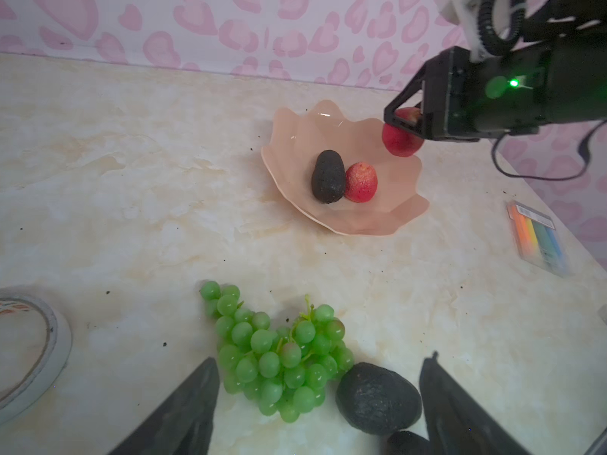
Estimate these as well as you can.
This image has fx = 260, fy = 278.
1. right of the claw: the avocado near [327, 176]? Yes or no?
yes
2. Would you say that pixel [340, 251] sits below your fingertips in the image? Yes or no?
no
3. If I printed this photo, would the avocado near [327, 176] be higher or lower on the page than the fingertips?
higher
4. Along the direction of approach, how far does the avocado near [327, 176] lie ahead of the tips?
approximately 28.5 centimeters
